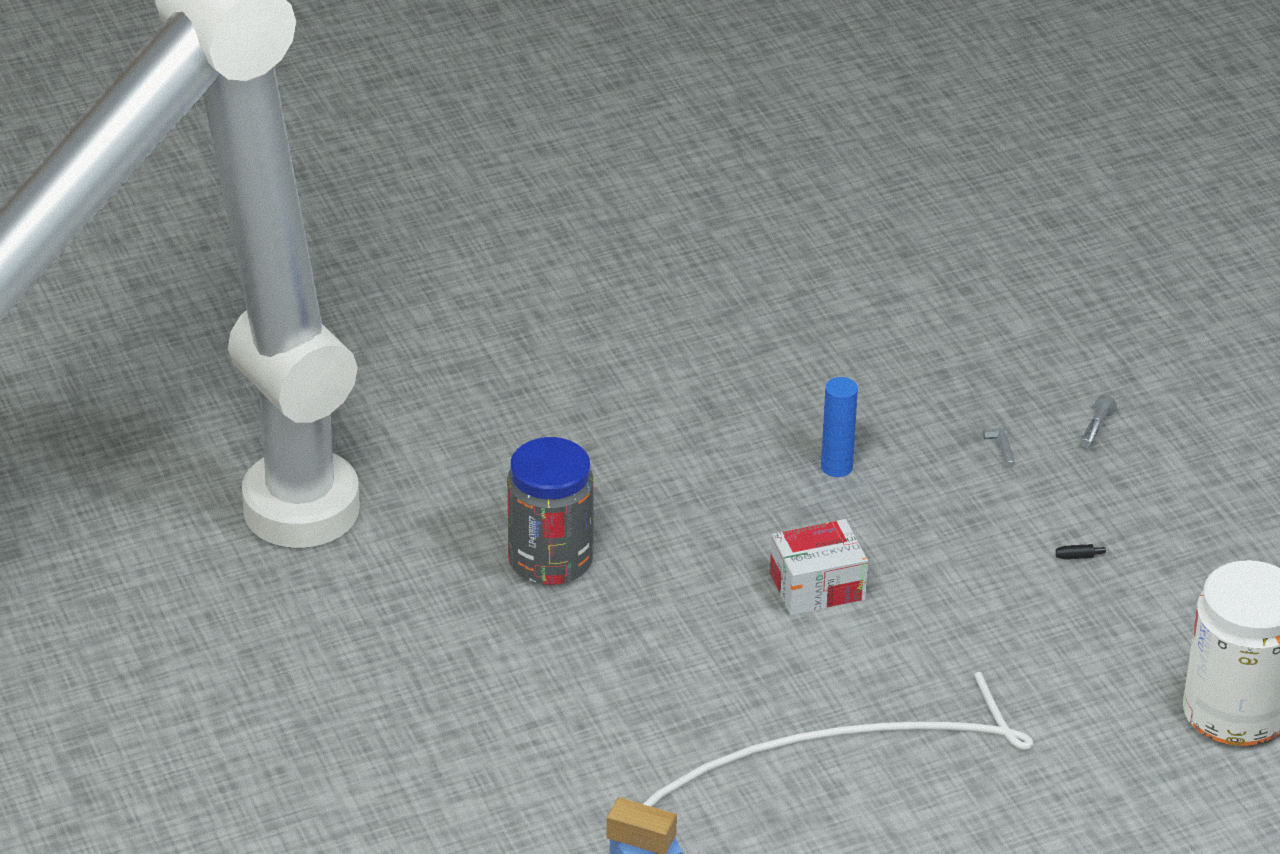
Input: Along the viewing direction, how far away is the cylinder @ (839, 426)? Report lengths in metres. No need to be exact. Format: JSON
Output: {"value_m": 3.2}
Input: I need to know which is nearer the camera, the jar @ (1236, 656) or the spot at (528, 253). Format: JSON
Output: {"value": "jar @ (1236, 656)"}
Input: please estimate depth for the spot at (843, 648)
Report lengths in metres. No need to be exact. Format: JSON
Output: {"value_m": 3.1}
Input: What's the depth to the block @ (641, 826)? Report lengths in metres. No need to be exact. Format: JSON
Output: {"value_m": 2.8}
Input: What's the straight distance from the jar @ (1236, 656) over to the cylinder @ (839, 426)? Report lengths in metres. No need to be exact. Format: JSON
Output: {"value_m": 0.4}
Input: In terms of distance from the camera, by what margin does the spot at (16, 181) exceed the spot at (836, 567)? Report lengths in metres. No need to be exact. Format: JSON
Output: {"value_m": 0.5}
